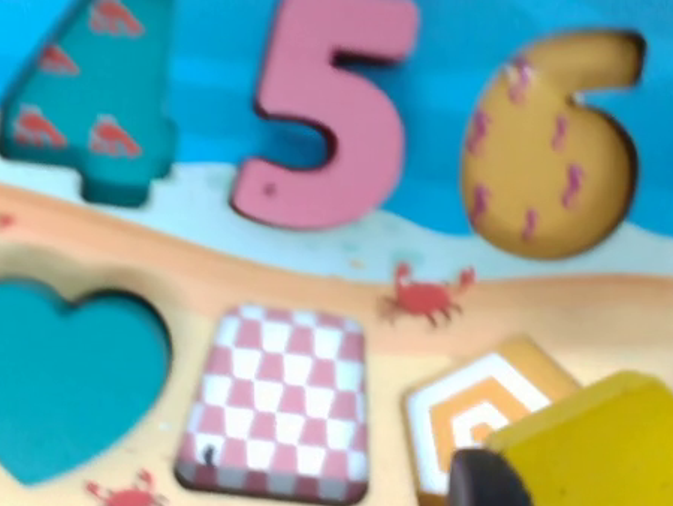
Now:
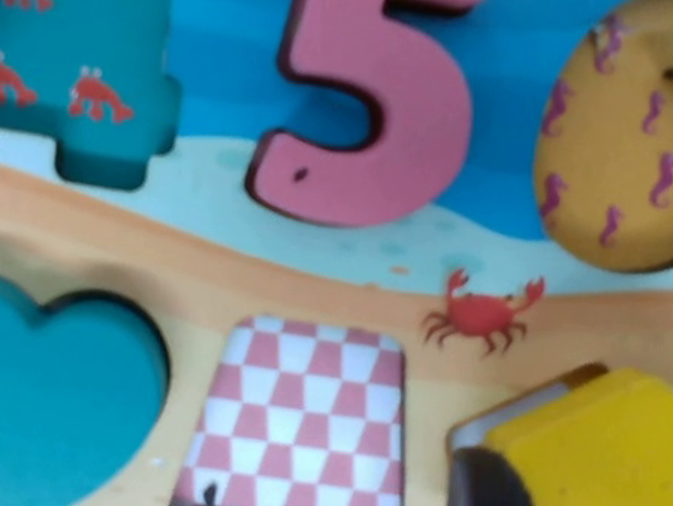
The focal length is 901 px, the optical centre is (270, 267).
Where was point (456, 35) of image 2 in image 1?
[390, 78]
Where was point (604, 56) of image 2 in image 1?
[516, 89]
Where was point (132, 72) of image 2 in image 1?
[137, 115]
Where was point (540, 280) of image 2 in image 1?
[471, 269]
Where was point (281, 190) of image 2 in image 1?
[257, 203]
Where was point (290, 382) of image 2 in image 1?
[272, 360]
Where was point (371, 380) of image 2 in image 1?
[338, 357]
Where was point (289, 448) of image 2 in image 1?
[273, 415]
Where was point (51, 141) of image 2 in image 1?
[77, 172]
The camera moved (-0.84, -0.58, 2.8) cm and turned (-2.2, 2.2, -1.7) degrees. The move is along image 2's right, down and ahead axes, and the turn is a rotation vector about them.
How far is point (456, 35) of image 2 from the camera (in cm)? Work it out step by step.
Match in image 1: (390, 78)
Lens distortion: small
With the camera's turn undone = (390, 78) rotated by (2.2, -2.2, 1.7) degrees = (362, 46)
Disparity in x = 362 - 456 = -94 px
Pixels from centre = 362 - 270 = 92 px
Depth = (focal length * move right - pixels from centre * move ahead) / disparity = (901 * (-0.84) - 92 * 2.8) / (-94) = (-756.84 - 257.6) / (-94) = -1014.44 / (-94) = 10.8 cm
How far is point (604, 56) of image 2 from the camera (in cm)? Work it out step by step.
Match in image 1: (516, 89)
Lens distortion: small
With the camera's turn undone = (516, 89) rotated by (2.2, -2.2, 1.7) degrees = (487, 62)
Disparity in x = 487 - 604 = -117 px
Pixels from centre = 487 - 270 = 217 px
Depth = (focal length * move right - pixels from centre * move ahead) / disparity = (901 * (-0.84) - 217 * 2.8) / (-117) = (-756.84 - 607.6) / (-117) = -1364.44 / (-117) = 11.7 cm
